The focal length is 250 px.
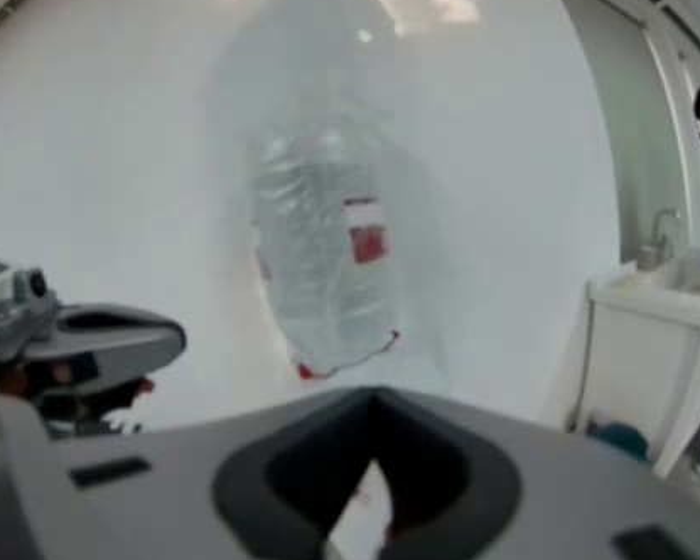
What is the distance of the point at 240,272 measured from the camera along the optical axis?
2.030 ft

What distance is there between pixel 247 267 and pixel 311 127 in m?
0.39

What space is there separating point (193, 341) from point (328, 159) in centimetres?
60.8

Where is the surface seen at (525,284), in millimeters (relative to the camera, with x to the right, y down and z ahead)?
(545, 19, 682)

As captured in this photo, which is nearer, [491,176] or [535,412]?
[491,176]

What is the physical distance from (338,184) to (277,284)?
183mm

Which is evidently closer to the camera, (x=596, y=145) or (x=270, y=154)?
(x=270, y=154)

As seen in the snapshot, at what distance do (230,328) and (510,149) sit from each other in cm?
93.9

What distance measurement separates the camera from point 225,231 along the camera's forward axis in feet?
1.96

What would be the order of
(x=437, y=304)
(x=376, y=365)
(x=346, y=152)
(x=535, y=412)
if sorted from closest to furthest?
(x=346, y=152) < (x=376, y=365) < (x=437, y=304) < (x=535, y=412)

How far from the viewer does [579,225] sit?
0.66m

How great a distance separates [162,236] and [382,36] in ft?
2.64

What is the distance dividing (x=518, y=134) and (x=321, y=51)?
61.6cm

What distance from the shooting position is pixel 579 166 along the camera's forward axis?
0.62 m

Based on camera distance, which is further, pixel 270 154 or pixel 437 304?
pixel 437 304

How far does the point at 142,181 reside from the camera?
55.4 centimetres

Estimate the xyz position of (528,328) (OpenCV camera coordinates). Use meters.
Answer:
(0.585, 0.167, 0.713)

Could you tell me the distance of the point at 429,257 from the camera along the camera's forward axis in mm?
646

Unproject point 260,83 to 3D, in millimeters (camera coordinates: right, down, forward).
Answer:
(-239, -497, 529)

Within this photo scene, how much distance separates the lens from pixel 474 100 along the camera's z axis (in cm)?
56.9

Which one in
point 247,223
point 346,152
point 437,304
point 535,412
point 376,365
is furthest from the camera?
point 535,412

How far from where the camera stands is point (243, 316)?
0.64 metres

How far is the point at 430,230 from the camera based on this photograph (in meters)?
0.63
